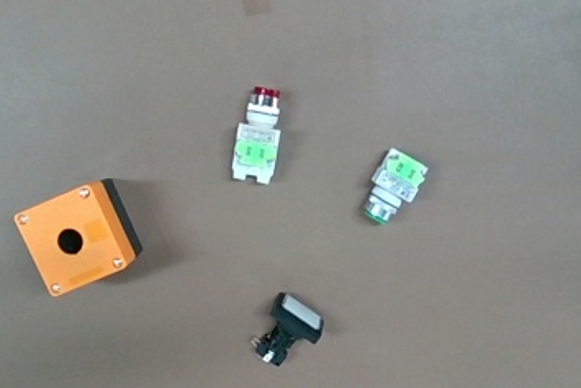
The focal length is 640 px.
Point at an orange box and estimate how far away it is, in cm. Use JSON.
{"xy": [79, 234], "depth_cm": 53.8}
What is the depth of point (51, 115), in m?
0.57
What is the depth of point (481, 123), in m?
0.58
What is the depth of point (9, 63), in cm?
56.8
